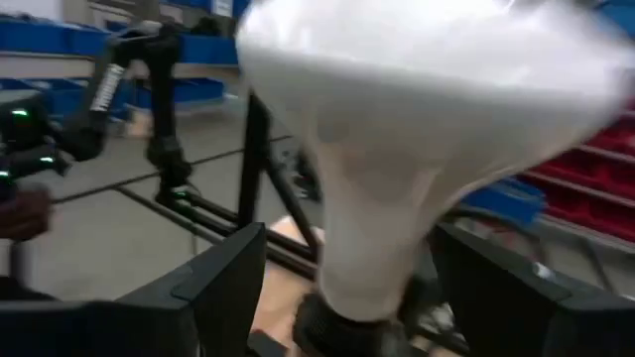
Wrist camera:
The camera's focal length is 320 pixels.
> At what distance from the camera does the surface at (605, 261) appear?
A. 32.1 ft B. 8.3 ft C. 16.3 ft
B. 8.3 ft
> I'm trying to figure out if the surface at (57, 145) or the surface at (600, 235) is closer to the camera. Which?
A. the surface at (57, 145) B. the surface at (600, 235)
A. the surface at (57, 145)
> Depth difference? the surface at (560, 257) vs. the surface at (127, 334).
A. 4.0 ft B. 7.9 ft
B. 7.9 ft
